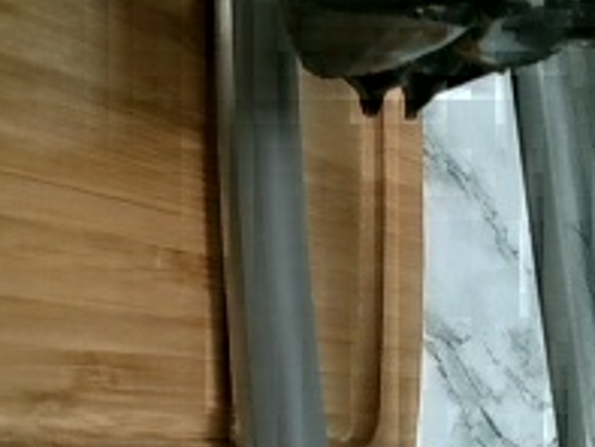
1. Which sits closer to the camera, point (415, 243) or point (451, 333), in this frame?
point (415, 243)
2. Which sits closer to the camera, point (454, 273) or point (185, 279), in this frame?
point (185, 279)
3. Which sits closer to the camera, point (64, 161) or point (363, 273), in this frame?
point (64, 161)
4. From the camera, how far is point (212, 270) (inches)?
7.3
